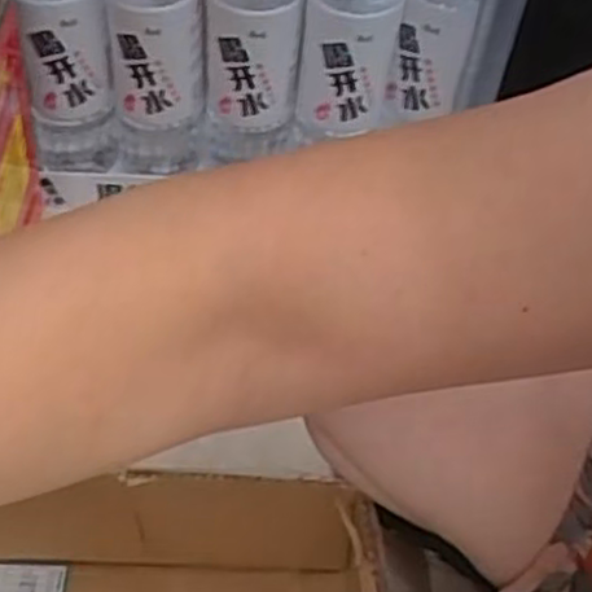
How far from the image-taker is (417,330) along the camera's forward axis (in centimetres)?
25.0

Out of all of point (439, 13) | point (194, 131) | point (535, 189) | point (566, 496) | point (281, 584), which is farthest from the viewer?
point (194, 131)

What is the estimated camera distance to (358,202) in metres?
0.247

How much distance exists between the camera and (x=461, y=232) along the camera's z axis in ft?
0.789

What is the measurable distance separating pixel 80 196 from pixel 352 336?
76.0 centimetres

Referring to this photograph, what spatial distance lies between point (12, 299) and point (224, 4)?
0.619 meters

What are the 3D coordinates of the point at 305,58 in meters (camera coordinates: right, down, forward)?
(0.008, -0.217, 0.855)

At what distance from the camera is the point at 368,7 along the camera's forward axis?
0.822m

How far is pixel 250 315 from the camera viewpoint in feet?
0.826

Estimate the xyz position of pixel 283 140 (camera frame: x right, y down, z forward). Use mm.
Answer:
(-13, -158, 953)

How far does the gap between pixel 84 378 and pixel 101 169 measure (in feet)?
2.454

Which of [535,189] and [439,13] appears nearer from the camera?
[535,189]

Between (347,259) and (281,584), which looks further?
(281,584)

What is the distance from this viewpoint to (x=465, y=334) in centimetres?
25.0

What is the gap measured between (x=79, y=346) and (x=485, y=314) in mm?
104

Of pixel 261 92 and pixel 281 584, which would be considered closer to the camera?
pixel 281 584

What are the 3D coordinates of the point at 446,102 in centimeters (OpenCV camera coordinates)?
(14.1, -18.2, 89.0)

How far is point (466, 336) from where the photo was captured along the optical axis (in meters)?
0.251

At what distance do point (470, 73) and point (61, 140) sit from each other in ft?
1.378

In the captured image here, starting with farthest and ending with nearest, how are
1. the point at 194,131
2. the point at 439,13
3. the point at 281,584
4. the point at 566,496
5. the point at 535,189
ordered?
the point at 194,131 → the point at 439,13 → the point at 281,584 → the point at 566,496 → the point at 535,189

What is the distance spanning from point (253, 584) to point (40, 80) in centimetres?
49.3

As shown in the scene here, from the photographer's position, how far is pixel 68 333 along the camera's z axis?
0.236 m

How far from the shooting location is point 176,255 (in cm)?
24.5
